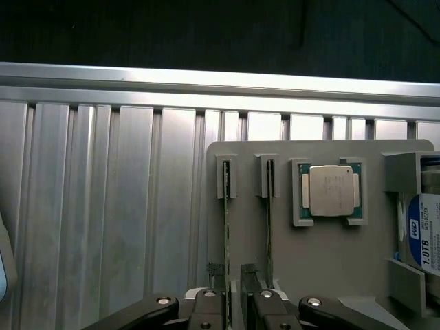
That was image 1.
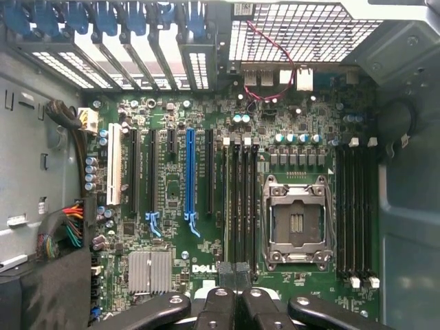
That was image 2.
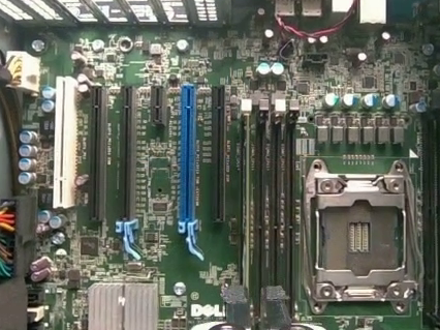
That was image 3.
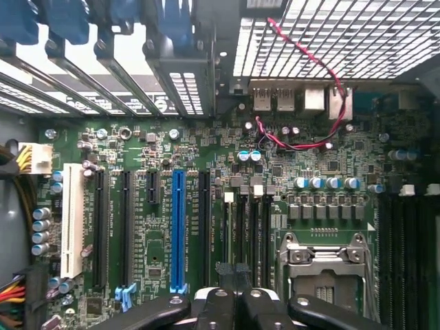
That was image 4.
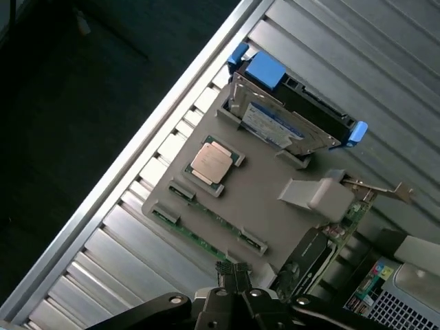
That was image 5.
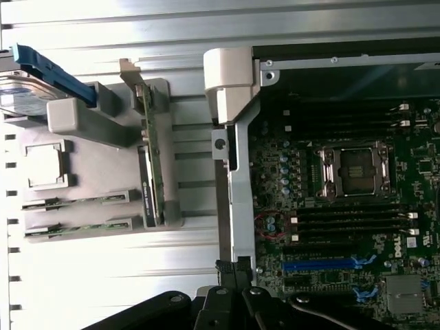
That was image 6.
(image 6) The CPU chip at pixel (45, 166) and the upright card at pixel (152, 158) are 17 centimetres apart.
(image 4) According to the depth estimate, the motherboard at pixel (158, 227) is 22 centimetres from the camera.
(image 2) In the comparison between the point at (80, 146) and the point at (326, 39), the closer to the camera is the point at (326, 39).
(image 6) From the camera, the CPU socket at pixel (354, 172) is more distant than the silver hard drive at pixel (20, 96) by 7 centimetres.
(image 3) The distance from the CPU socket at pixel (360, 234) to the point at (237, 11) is 17 centimetres.
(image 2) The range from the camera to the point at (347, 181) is 30 centimetres.
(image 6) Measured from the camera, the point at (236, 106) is 21 centimetres away.
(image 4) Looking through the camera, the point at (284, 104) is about 21 centimetres away.
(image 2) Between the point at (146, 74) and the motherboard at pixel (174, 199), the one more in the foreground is the point at (146, 74).
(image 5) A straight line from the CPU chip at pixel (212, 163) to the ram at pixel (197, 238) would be 10 centimetres long.
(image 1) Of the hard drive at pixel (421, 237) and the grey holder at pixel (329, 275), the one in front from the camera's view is the hard drive.
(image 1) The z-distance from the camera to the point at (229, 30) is 114 centimetres.
